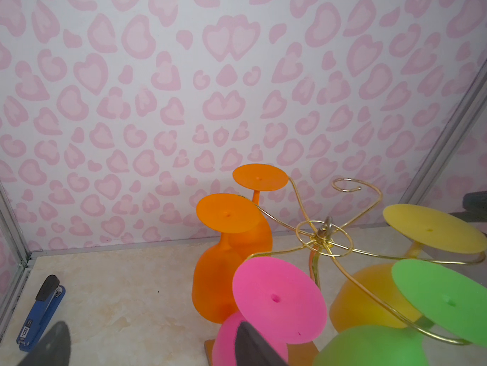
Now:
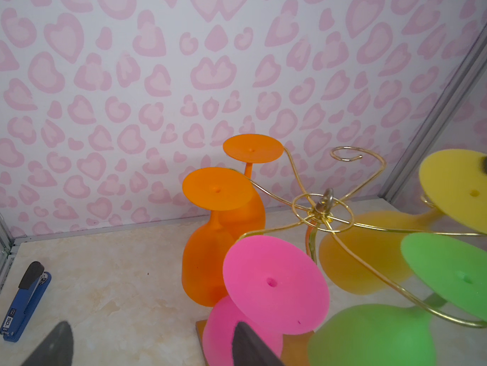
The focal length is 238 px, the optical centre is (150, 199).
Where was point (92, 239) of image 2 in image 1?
[105, 256]
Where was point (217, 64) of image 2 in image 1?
[227, 97]
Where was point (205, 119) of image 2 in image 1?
[215, 146]
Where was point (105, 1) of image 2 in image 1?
[128, 43]
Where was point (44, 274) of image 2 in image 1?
[59, 287]
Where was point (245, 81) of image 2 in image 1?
[253, 112]
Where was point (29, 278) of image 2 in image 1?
[46, 290]
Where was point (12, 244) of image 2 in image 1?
[29, 257]
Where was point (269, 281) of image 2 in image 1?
[274, 297]
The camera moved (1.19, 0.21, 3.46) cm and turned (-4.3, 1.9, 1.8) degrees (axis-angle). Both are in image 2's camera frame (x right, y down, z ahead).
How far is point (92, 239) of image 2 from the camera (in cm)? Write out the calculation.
Match in image 1: (105, 256)
Lens distortion: small
Without the rotation = (105, 256) rotated by (4.3, -1.9, -1.8) degrees = (99, 239)
Shift in x = 99 - 92 = 7 px, too small to triangulate
Estimated depth: about 67.8 cm
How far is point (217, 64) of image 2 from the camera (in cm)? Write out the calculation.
Match in image 1: (227, 97)
Lens distortion: small, but non-square pixels can throw off triangulation
Estimated depth: about 51.4 cm
